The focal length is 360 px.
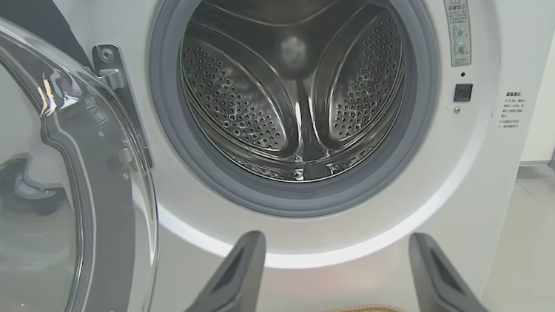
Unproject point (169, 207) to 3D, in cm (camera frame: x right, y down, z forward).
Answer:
(-13.1, 6.5, 47.3)

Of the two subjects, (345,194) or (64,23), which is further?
(345,194)

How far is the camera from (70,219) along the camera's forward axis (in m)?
0.310

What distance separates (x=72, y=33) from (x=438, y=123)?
1.234ft

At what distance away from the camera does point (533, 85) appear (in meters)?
0.372

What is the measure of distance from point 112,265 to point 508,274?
0.753 meters

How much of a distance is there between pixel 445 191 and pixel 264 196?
0.235 metres

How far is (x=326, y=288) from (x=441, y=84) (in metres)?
0.317

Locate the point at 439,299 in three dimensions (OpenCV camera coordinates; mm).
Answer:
(32, 29, 65)

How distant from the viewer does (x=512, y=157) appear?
0.411 m

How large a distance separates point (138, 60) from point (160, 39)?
0.033m

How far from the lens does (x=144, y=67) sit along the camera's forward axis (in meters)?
0.403

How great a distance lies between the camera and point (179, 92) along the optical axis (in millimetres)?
417

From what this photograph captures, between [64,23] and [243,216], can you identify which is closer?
[64,23]

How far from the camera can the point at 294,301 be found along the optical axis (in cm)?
51.5

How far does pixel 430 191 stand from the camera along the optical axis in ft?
1.481

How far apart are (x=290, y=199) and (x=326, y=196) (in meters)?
0.047

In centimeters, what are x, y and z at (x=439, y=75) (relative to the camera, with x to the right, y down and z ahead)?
(18.3, -9.1, 39.1)

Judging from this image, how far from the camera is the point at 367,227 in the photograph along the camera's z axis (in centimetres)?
47.9

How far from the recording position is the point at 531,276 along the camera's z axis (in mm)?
687
